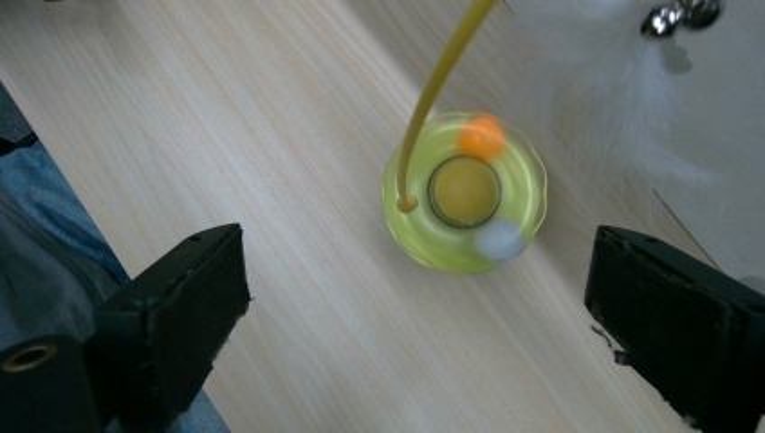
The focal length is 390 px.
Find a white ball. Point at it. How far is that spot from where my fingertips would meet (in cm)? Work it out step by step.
Where the fingertips would meet: pixel (412, 239), depth ≈ 11.2 cm
White ball: pixel (500, 240), depth ≈ 19.8 cm
Forward = object depth − fingertip depth = 19.8 − 11.2 = 8.6 cm
Right of the fingertips ≈ 5.1 cm
Down from the fingertips ≈ 0.6 cm
Straight-line distance = √(forward² + right² + down²) = √(8.6² + 5.1² + 0.6²) = 10.0 cm
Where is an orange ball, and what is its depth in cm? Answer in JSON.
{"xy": [482, 138], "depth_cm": 19.9}
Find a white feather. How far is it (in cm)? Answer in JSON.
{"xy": [623, 116], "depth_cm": 24.5}
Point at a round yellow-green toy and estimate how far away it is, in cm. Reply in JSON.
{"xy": [464, 192], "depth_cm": 20.1}
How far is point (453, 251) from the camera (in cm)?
20.4
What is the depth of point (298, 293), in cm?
26.2
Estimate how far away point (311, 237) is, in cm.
26.3
